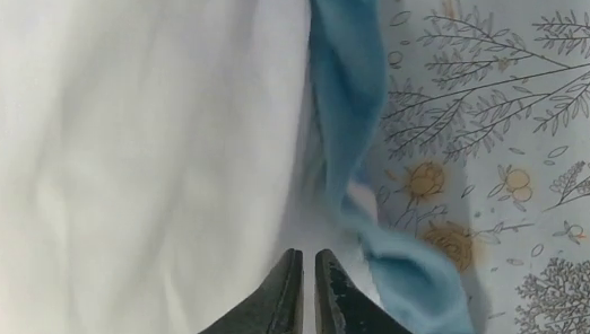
Which has the larger depth value, the point at <546, 56> or the point at <90, 121>?
[A] the point at <546, 56>
[B] the point at <90, 121>

[B]

what is distance of the white cloth at pixel <53, 126> to the camera
[A] 26.2 cm
[B] 13.0 cm
[C] 52.7 cm

[A]

Estimate, in the real 3D scene, the distance from the white cloth at pixel <53, 126> to the point at <546, 56>.
[A] 24.7 cm
[B] 145.2 cm
[C] 80.4 cm
[D] 44.5 cm

[A]

Report the depth value at the point at <327, 184>.
[A] 43.0 cm
[B] 23.3 cm
[C] 79.1 cm

[B]

How distant is the point at <275, 123> from the point at <514, 198>?
[A] 7.0 cm
[B] 21.7 cm
[C] 12.3 cm

[C]

